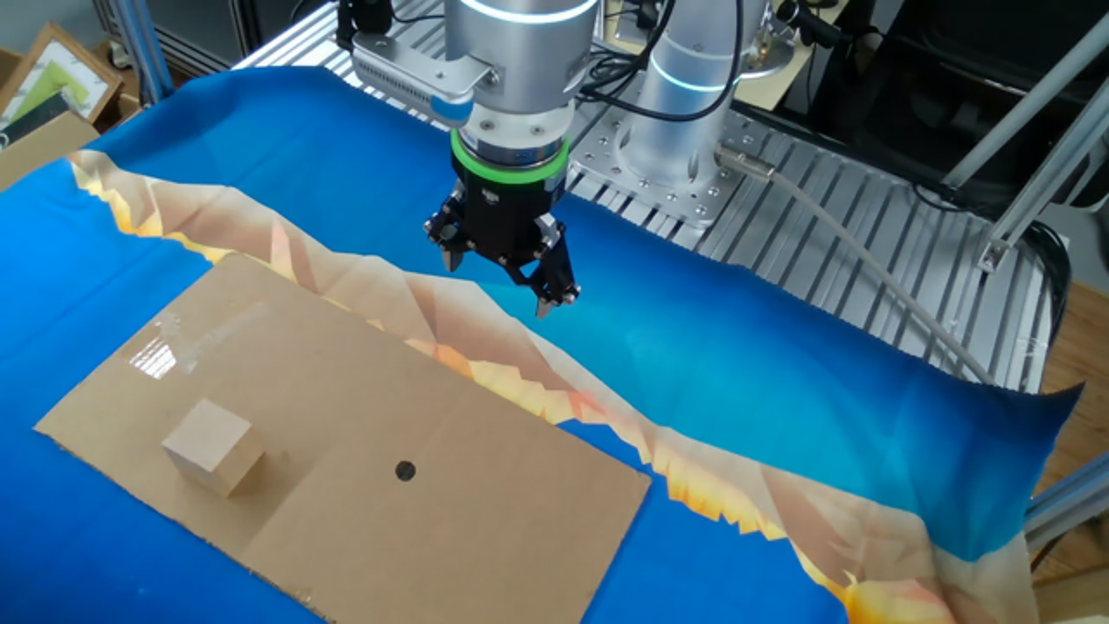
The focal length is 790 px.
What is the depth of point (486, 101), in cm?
52.5
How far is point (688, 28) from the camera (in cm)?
96.1
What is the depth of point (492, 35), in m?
0.484
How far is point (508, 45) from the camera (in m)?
0.487
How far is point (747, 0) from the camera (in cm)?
92.3
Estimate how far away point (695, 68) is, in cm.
99.5
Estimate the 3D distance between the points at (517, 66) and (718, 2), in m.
0.522
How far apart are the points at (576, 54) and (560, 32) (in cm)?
2.8
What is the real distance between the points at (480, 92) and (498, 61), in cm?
3.0
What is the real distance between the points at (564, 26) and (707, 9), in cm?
51.7
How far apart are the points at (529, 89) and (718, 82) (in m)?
0.566
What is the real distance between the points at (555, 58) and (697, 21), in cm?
51.7
